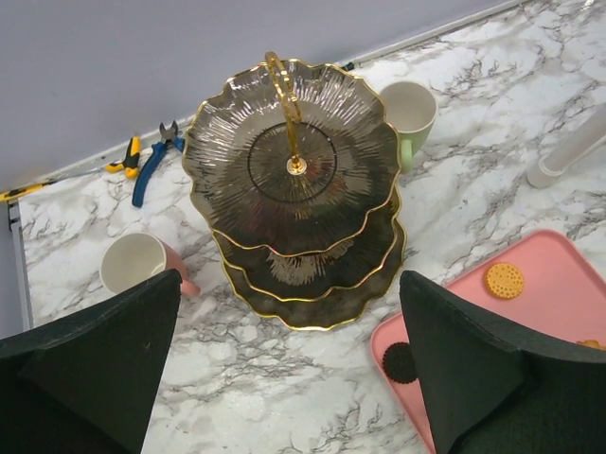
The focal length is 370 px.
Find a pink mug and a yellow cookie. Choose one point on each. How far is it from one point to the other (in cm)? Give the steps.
Pink mug: pixel (137, 255), depth ~ 49.1 cm
Yellow cookie: pixel (504, 278), depth ~ 48.2 cm
Gap across the image ~ 48.3 cm
Depth gap = 49.1 - 48.2 = 0.9 cm
Distance = sqrt(gap across the image**2 + depth gap**2) = sqrt(48.3**2 + 0.9**2) = 48.3 cm
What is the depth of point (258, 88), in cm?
31.7
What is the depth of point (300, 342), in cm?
49.1
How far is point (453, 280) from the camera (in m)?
0.491
